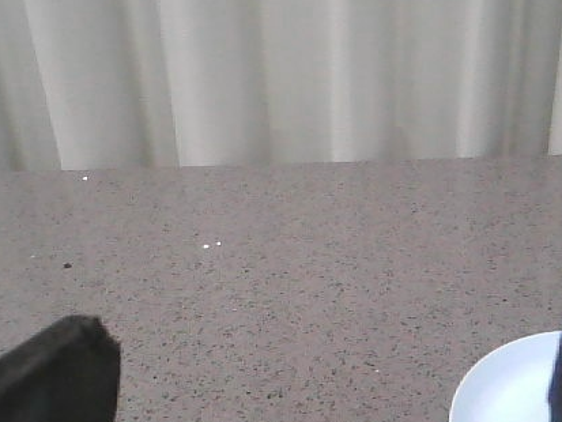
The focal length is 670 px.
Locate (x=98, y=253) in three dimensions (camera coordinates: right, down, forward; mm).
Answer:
(-156, 37, 593)

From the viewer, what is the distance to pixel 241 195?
67.8 centimetres

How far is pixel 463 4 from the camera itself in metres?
0.657

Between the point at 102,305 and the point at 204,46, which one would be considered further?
the point at 204,46

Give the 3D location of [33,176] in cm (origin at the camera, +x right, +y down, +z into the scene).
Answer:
(-27.2, -3.8, 76.6)

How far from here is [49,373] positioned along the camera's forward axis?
0.088 metres

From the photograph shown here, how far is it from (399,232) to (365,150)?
17.8 cm

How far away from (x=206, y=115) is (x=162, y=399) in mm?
381

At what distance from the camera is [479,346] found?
1.428ft

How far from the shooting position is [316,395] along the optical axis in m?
0.409

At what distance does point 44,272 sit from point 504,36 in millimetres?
491

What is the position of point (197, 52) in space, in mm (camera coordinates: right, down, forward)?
(-85, -163, 700)

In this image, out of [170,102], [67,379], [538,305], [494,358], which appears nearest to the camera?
[67,379]

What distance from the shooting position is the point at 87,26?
28.00 inches

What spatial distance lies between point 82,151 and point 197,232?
0.225 m

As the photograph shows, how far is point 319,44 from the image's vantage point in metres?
0.691

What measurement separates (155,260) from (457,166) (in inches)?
13.01

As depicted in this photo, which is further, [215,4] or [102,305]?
[215,4]

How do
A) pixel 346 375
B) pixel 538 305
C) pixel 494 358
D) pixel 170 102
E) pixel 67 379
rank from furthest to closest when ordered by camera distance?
pixel 170 102, pixel 538 305, pixel 346 375, pixel 494 358, pixel 67 379

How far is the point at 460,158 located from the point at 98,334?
66.4 cm

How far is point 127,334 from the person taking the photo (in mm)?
483

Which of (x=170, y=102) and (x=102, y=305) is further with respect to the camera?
(x=170, y=102)

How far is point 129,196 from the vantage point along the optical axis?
2.283 feet
